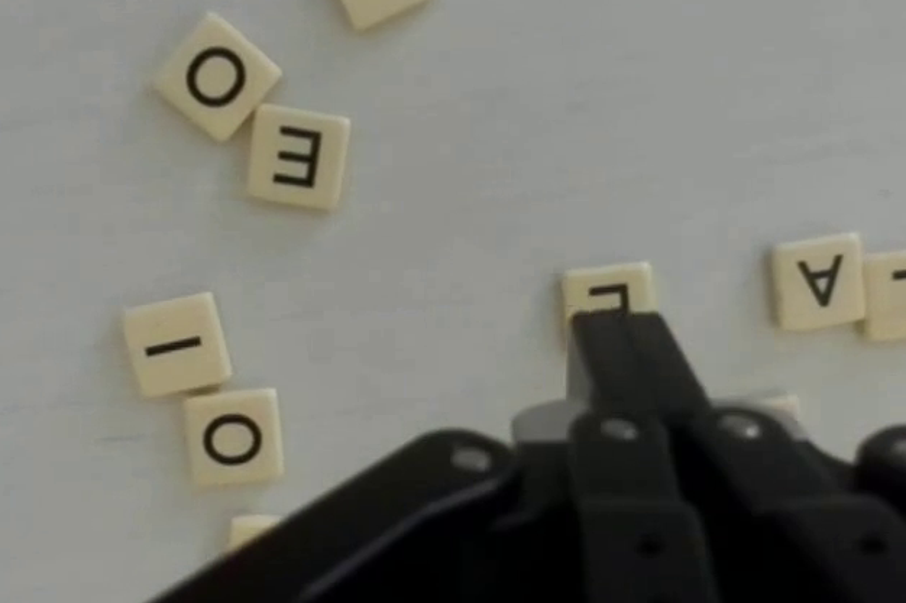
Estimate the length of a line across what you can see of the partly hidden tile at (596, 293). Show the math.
True size ≈ 2.0 cm
Endpoints: (559, 300), (653, 285)
Apparent size = √((653 - 559)² + (300 - 285)²) = 95 px
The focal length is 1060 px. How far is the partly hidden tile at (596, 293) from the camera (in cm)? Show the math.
Distance = focal length × true size / apparent size = 1060 × 2.0 / 95 = 22.3 cm
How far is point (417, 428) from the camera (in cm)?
22.3
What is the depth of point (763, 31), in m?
0.22
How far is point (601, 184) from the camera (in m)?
0.22
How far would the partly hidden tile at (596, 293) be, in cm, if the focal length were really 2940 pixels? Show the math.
Distance = focal length × true size / apparent size = 2940 × 2.0 / 95 = 61.9 cm
